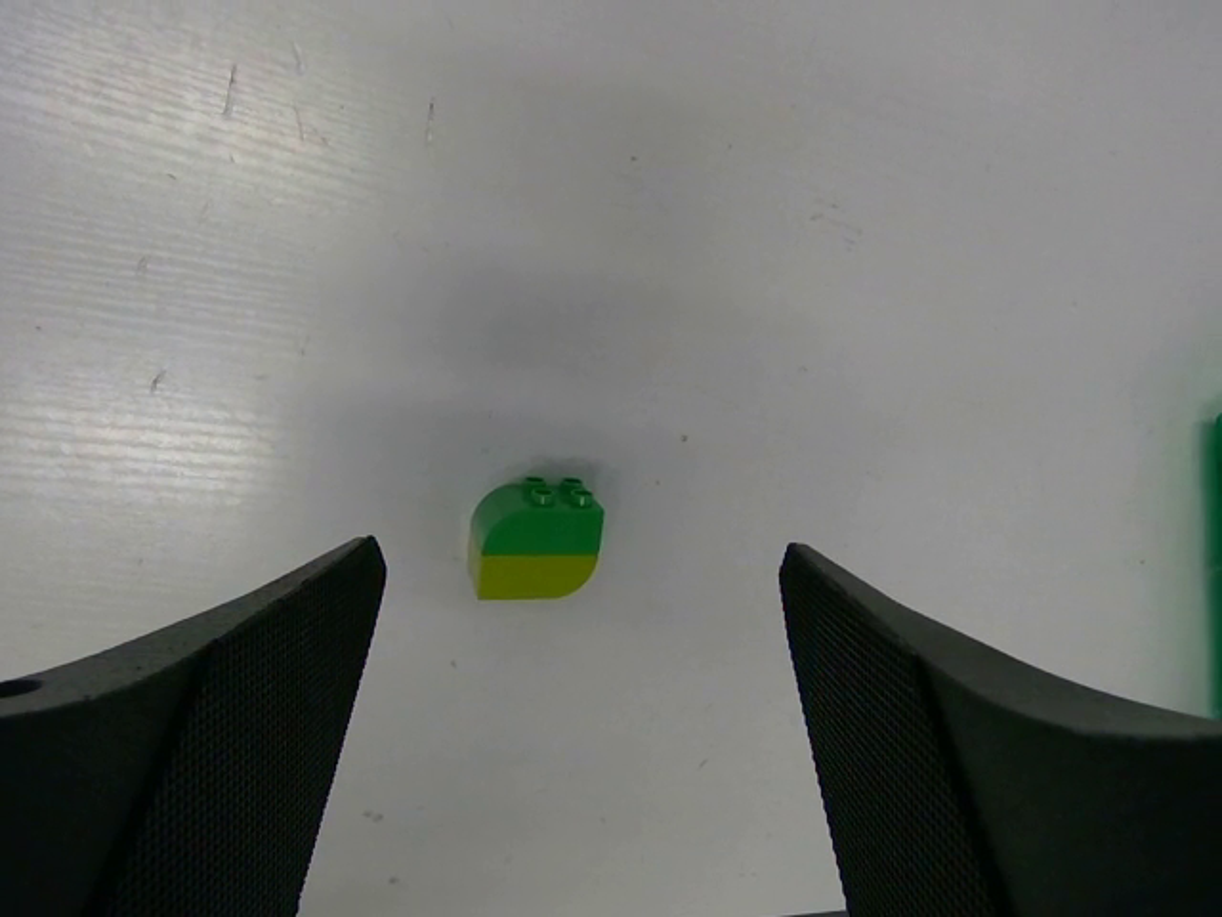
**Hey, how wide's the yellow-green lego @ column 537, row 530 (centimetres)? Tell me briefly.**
It measures about 5.1 centimetres.

